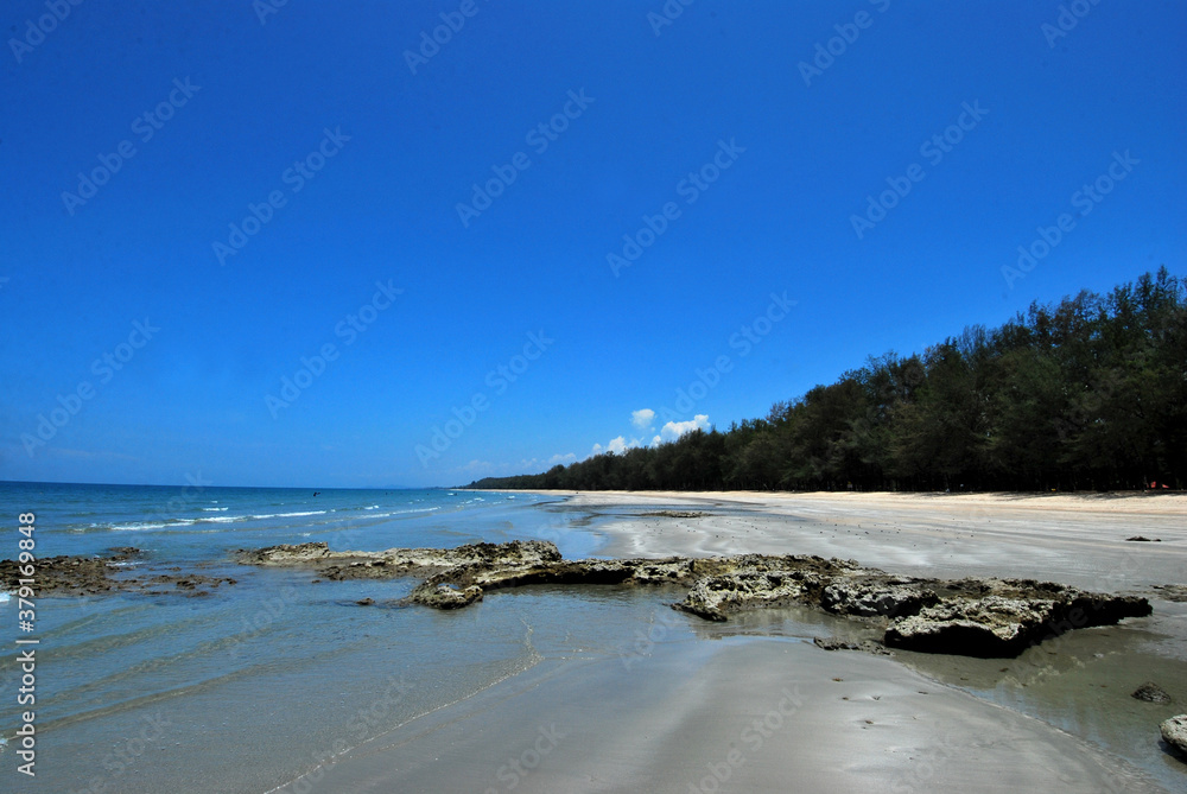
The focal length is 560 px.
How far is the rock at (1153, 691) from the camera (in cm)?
490.0
